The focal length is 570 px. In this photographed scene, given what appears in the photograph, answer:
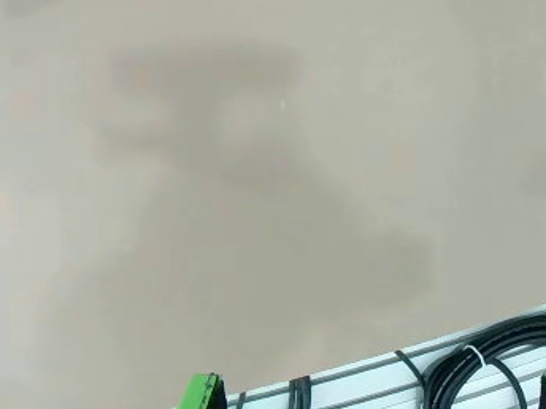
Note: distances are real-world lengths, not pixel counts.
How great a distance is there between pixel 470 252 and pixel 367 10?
13.3 centimetres

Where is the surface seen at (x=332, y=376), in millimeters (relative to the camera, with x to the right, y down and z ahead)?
(47, 143, 458)

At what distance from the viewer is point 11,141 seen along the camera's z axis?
273 mm

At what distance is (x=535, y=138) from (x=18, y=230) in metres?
0.272

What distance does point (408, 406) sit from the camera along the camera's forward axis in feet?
1.519

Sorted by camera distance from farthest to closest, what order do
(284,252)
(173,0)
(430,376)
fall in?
(430,376)
(284,252)
(173,0)

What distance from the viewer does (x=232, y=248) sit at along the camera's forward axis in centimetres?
28.3

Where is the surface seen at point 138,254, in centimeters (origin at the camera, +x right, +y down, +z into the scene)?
(-6.9, 2.4, 28.5)

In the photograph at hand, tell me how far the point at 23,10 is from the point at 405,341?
263 mm

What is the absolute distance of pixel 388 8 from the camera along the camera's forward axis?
25.3 centimetres

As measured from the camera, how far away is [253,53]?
0.853 feet

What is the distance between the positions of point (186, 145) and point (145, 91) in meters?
0.033

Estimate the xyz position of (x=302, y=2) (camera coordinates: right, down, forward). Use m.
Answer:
(0.011, -0.094, 0.254)

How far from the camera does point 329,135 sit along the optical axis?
0.268 meters

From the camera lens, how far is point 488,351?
43.4 centimetres

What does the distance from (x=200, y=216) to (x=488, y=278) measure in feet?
0.498

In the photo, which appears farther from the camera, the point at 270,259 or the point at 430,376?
the point at 430,376

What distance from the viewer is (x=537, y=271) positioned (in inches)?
11.09

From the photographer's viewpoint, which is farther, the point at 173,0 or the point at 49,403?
the point at 49,403

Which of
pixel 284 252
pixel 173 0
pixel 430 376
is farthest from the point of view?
pixel 430 376

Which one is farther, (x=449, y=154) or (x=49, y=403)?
(x=49, y=403)

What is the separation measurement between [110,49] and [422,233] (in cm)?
17.8

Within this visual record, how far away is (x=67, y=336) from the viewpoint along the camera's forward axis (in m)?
0.298
